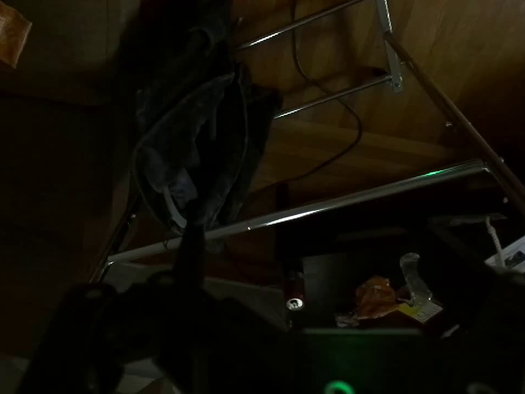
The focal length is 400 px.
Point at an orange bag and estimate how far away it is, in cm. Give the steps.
Location: (374, 297)
Edge pixels: (355, 298), (396, 295)
Size in the image = √((396 - 355)² + (298 - 295)²) = 41 px
Physical size ≈ 12.3 cm
Depth = focal length × physical size / size in the image = 400 × 12.3 / 41 = 120.0 cm
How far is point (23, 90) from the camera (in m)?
1.030
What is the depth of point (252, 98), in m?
1.397
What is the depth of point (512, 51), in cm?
128.3
